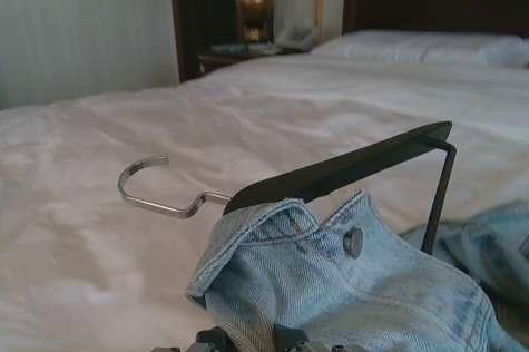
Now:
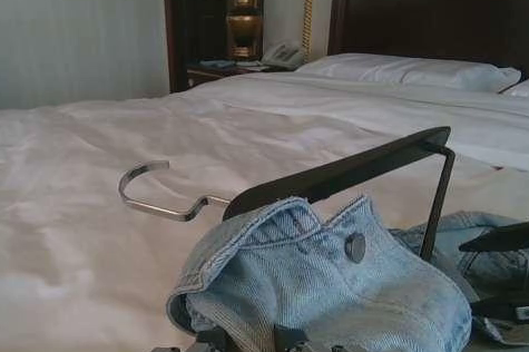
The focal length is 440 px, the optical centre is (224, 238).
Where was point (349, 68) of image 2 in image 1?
[366, 47]
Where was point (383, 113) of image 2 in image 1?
[411, 95]
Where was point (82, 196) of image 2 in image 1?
[116, 195]
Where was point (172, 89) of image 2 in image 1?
[181, 77]
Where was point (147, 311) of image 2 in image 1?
[200, 314]
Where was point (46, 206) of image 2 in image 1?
[81, 207]
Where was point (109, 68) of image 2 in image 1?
[118, 57]
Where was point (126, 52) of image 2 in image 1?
[134, 40]
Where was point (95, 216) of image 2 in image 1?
[132, 216]
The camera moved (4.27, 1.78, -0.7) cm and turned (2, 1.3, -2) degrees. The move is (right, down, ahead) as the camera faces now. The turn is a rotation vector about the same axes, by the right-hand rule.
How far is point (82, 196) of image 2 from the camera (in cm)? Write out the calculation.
Same point in image 1: (116, 195)
Lens distortion: small
With the camera's turn undone = (116, 195) rotated by (-2, -1.3, 2) degrees = (107, 206)
Parallax in x = 107 - 82 = 25 px
Pixels from centre = 107 - 224 = -117 px
Depth = (focal length * move right - pixels from centre * move ahead) / parallax = (440 * 4.27 - (-117) * (-0.7)) / 25 = (1878.8 - 81.9) / 25 = 1796.9 / 25 = 71.9 cm
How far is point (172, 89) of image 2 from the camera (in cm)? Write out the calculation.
Same point in image 1: (181, 77)
Lens distortion: small
With the camera's turn undone = (181, 77) rotated by (-2, -1.3, 2) degrees = (177, 92)
Parallax in x = 177 - 172 = 5 px, too small to triangulate
Depth by eye ≈ 375.1 cm
